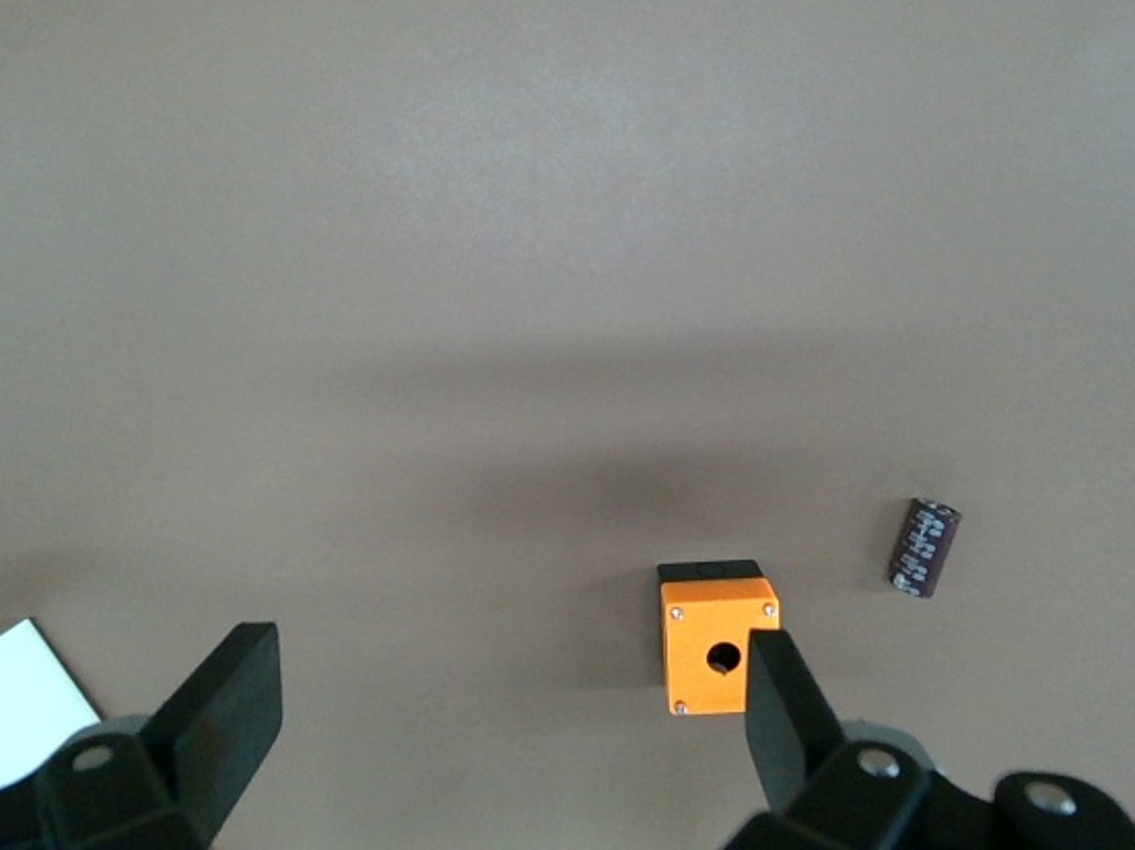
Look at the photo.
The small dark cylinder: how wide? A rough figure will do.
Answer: Probably around 34 mm.
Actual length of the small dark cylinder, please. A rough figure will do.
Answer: It comes to about 67 mm.
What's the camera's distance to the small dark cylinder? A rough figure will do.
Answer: I'd estimate 539 mm.
